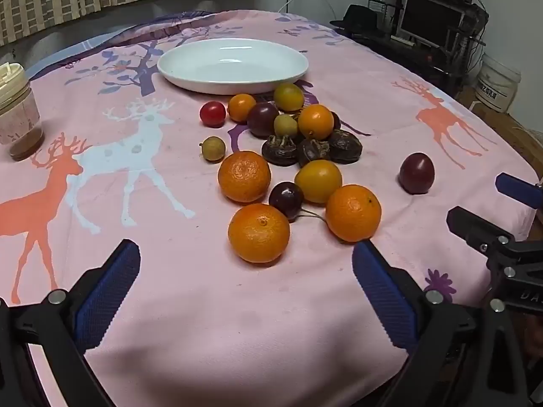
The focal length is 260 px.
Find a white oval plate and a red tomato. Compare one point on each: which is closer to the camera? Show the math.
White oval plate: pixel (217, 66), depth ≈ 45.1 cm
Red tomato: pixel (212, 113), depth ≈ 29.8 cm
Compare the depths: 29.8 < 45.1
Answer: red tomato
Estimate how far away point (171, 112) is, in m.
0.332
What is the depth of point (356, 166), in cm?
25.7
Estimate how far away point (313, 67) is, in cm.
46.2
